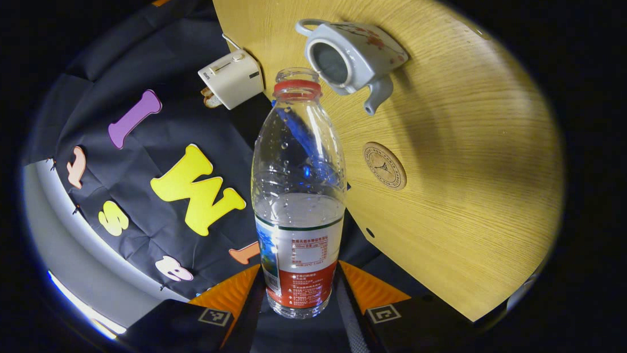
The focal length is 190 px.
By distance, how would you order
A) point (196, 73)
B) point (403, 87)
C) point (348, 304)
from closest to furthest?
point (348, 304), point (403, 87), point (196, 73)

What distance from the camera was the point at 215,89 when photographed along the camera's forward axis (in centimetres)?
32.6

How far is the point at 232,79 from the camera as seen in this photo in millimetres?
332

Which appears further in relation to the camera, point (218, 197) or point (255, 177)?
point (218, 197)

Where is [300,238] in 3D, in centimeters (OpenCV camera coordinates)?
(-0.7, 3.7, 9.0)

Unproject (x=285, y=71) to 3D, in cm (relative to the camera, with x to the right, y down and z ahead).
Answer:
(-1.6, -7.6, 9.7)

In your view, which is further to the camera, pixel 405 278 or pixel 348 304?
pixel 405 278

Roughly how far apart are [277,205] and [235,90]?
426 mm

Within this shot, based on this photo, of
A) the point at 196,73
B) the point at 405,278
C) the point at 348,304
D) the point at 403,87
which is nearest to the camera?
the point at 348,304

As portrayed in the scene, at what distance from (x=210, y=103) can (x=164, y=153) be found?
307 mm

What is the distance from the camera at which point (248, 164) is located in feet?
1.919

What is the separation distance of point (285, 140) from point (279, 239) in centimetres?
5.9

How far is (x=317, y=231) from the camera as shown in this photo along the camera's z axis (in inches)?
3.61

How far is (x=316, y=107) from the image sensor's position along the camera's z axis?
100mm

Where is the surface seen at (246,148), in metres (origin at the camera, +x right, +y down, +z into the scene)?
(-0.222, -0.107, 0.570)

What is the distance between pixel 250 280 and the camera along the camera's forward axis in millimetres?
100

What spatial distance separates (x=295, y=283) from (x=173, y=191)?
0.694 meters

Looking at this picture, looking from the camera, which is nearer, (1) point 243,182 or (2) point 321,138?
(2) point 321,138

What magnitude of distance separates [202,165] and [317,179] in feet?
1.972

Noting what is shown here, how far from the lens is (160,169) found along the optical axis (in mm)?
511

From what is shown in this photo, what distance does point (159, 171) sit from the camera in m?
0.511

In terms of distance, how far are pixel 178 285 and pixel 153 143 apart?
941 mm

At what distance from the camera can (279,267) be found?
9.5 centimetres
